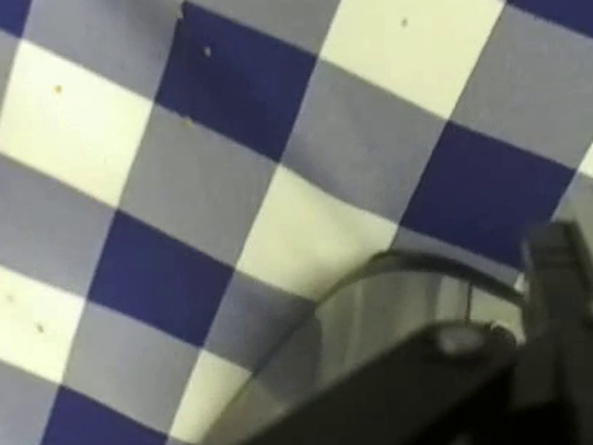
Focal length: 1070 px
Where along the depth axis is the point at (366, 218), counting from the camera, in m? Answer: 0.357
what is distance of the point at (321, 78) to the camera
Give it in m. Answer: 0.333
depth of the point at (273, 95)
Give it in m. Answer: 0.339
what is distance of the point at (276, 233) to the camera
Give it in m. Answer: 0.366
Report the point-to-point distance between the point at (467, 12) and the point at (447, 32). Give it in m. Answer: 0.009
